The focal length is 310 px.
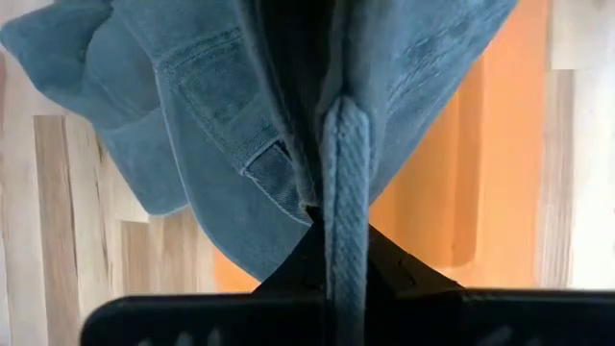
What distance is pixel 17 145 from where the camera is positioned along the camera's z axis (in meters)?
0.318

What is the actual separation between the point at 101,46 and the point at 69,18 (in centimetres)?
3.6

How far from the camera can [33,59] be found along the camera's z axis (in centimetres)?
23.4

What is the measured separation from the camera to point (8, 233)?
33.0 centimetres

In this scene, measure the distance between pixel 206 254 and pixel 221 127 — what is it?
179mm

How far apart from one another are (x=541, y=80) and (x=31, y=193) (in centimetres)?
46.6

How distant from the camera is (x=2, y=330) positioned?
341 millimetres

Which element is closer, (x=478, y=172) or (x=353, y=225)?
(x=353, y=225)

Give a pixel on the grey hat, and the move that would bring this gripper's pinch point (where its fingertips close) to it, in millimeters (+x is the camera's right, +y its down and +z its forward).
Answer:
(347, 173), offset (-3, -19, -47)

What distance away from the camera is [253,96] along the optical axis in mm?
133

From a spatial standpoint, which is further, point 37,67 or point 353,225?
point 37,67

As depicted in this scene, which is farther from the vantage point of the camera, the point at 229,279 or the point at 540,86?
the point at 229,279

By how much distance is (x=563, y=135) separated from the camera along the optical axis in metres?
0.209

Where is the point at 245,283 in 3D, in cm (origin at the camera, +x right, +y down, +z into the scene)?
(-5.7, 9.5, 27.1)

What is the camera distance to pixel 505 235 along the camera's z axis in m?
0.220

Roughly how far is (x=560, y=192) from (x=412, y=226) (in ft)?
0.330

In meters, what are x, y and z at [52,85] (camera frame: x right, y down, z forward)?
(-0.196, -0.068, 0.235)

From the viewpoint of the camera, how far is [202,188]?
6.32 inches
